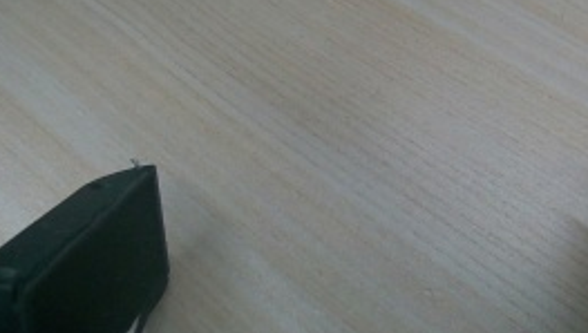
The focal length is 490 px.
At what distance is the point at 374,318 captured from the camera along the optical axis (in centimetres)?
9.6

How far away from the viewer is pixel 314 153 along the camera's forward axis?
0.370 feet

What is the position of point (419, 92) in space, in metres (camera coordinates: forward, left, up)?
(0.116, -0.031, 0.018)

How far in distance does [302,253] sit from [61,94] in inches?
2.90

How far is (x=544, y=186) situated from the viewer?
103 millimetres

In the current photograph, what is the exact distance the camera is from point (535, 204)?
10.1 cm

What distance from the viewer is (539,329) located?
0.091 metres

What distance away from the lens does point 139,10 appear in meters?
0.137

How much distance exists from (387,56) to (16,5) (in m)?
0.104

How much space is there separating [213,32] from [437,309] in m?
0.089

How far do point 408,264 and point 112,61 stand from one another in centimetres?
9.0

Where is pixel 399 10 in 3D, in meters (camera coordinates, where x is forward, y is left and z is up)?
(0.128, -0.028, 0.042)

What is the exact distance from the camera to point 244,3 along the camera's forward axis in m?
0.134

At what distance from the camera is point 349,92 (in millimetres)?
118

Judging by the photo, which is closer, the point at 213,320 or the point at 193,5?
the point at 213,320

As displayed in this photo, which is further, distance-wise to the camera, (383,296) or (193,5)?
(193,5)

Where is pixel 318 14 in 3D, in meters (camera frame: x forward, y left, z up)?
(0.130, -0.007, 0.041)

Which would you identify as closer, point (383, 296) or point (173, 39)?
point (383, 296)

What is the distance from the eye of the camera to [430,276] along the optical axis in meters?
0.098

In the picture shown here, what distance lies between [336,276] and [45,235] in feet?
0.181

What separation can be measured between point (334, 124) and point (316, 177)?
14 mm
